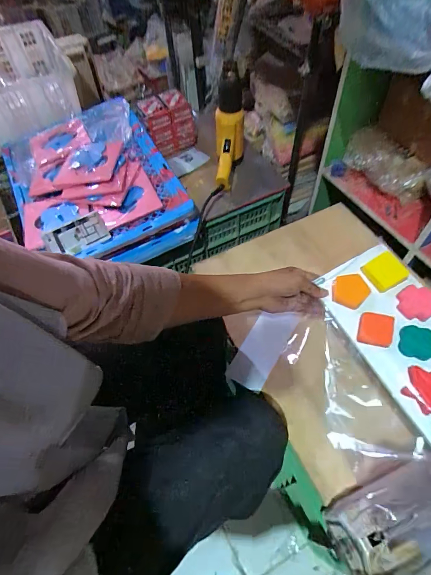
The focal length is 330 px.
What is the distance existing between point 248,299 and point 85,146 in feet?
2.027

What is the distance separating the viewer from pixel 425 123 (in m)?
0.649

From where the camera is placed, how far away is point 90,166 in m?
0.777

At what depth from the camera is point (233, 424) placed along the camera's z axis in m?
0.552

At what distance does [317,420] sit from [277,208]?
585mm

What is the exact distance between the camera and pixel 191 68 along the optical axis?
140.9cm

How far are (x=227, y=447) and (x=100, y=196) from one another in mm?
574

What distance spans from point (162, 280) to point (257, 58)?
88.4cm

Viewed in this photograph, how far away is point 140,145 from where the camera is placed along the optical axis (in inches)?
33.72

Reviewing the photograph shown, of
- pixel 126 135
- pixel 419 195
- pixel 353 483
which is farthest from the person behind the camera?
pixel 126 135

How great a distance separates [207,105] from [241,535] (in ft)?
5.364

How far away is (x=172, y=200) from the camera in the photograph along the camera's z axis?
75.2 cm

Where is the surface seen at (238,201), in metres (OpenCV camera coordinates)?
(0.059, -0.220, 0.849)

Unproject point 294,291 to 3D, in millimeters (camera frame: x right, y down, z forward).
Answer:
(122, 7, 508)

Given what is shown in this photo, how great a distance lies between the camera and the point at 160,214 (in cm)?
73.3

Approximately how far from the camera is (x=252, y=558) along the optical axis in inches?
27.57

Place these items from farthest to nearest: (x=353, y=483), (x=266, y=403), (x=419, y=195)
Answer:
(x=419, y=195), (x=266, y=403), (x=353, y=483)

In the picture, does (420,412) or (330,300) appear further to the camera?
(330,300)

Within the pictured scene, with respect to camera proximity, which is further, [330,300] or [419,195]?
[419,195]

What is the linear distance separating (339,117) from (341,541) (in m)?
0.814

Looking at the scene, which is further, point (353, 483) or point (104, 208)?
point (104, 208)

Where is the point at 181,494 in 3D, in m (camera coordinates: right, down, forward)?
(-0.048, 0.293, 0.467)

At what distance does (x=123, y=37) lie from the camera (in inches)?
67.10
